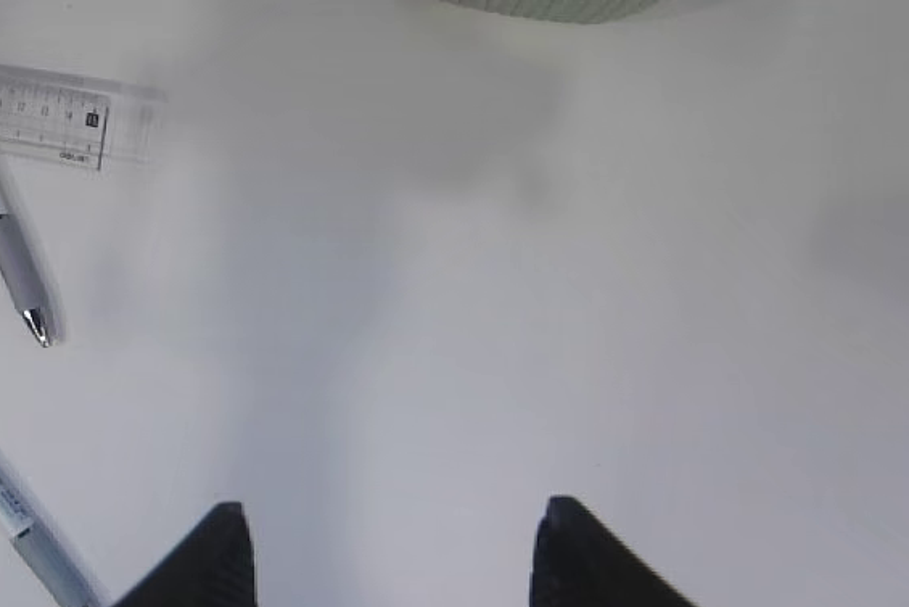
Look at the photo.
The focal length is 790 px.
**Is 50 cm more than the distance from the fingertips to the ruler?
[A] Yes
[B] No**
[A]

